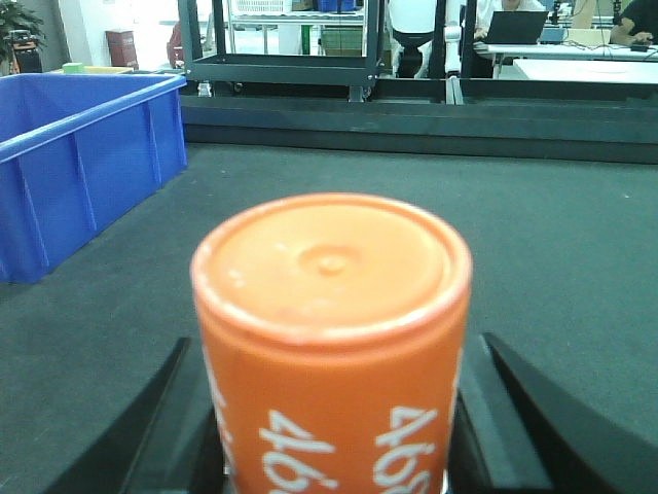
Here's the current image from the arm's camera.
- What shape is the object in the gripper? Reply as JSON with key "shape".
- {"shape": "cylinder"}
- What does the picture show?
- A gripper holds an orange object with white markings above a dark surface, with a blue bin on the left and people working at desks in the background.
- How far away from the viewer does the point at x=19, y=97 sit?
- 96.3 cm
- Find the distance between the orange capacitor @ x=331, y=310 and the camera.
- 7.2 cm
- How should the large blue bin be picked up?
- Grip it by its rim.
